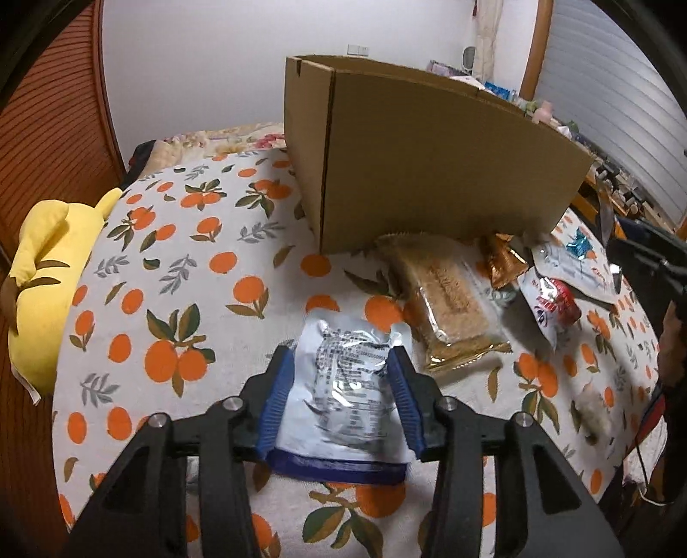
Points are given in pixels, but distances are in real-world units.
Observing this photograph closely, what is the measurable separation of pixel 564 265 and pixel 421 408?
240 millimetres

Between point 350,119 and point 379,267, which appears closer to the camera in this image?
point 350,119

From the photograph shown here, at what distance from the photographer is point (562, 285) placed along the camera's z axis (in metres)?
0.178

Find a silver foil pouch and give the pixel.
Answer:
[344,378]

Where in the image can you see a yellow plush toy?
(47,279)

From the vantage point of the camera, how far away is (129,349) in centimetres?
12.2

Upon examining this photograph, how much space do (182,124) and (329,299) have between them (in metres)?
2.057

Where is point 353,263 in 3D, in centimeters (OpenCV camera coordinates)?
(0.9, -1.5, 18.4)

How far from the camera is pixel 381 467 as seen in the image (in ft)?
0.326

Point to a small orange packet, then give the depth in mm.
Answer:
(505, 260), 184 mm

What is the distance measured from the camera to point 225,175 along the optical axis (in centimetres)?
25.1

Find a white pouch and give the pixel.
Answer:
(576, 266)

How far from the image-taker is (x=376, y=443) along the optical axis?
0.343ft

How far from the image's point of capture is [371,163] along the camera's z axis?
0.444 feet

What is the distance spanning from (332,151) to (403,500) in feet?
0.586

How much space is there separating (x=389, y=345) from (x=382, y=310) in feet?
0.088

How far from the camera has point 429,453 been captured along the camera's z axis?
6.3 centimetres

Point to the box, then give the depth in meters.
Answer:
[430,163], 0.143 meters

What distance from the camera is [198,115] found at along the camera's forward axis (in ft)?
4.602

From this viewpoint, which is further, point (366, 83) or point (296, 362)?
point (296, 362)

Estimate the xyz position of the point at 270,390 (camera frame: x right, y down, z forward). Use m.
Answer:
(-0.025, 0.037, 0.085)
